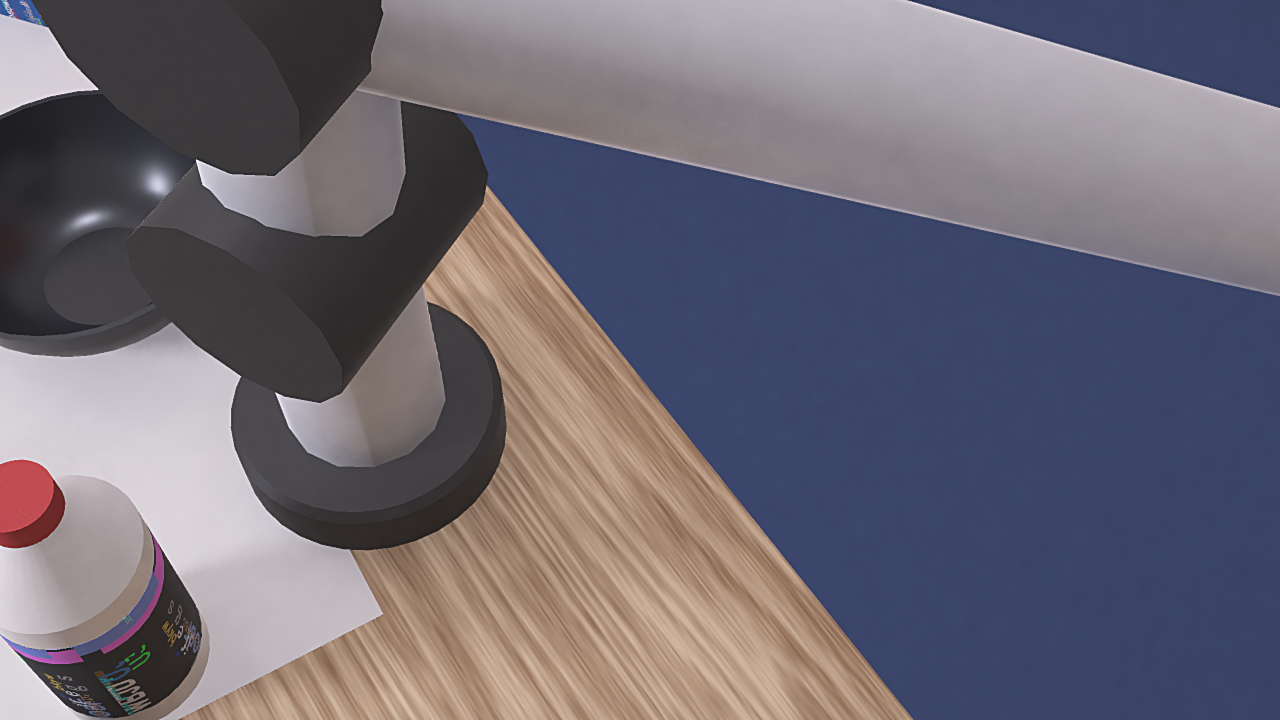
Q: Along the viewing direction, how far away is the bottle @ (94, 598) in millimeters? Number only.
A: 558
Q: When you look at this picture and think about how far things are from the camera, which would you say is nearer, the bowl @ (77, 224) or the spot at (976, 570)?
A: bowl @ (77, 224)
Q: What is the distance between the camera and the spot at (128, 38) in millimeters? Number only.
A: 437
